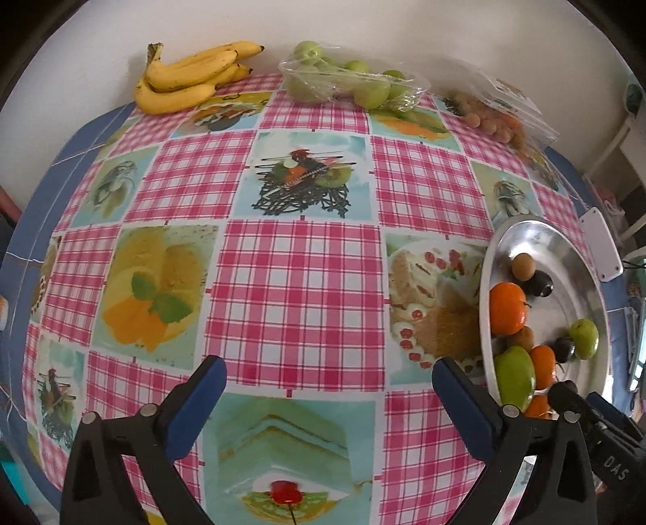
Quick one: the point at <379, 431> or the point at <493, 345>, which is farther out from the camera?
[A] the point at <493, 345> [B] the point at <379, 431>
[A]
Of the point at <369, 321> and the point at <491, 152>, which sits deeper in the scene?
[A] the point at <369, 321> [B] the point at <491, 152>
[B]
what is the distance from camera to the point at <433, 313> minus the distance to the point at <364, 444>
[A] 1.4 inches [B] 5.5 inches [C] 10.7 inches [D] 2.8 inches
[A]
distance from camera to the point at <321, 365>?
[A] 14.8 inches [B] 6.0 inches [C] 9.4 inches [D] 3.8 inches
[B]
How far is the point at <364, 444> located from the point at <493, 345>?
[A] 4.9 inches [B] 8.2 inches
[A]
